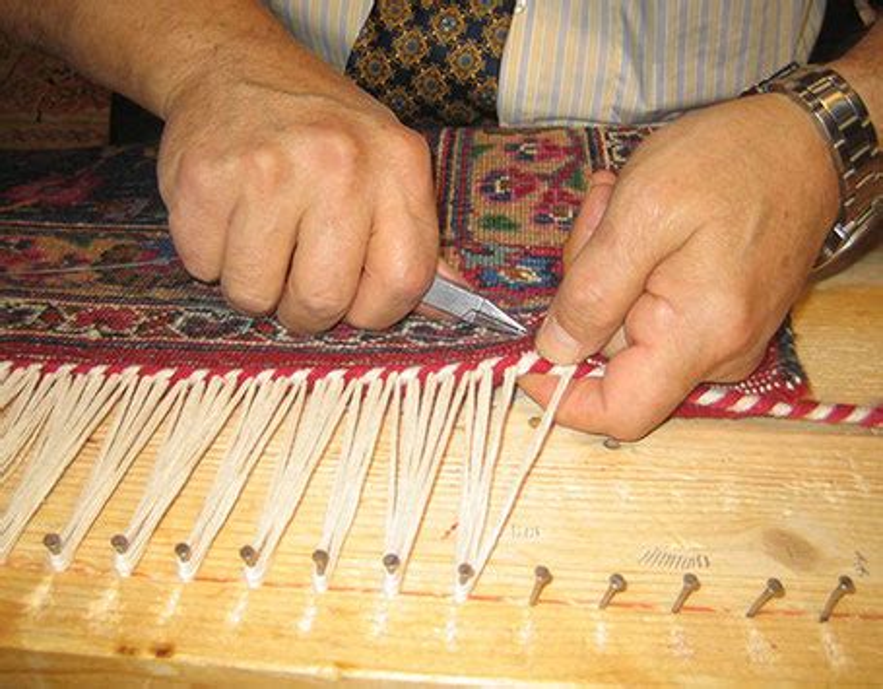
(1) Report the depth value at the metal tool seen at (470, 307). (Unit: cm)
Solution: The depth is 42.1 centimeters.
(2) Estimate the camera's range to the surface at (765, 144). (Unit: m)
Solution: The surface at (765, 144) sits about 0.381 meters away.
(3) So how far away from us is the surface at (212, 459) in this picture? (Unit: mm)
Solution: 383 millimeters.
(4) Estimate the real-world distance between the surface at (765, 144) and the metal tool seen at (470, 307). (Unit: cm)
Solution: It comes to 12.0 centimeters.
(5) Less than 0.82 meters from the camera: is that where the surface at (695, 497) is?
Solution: yes
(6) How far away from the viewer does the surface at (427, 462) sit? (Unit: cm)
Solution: The surface at (427, 462) sits about 37.5 centimeters away.
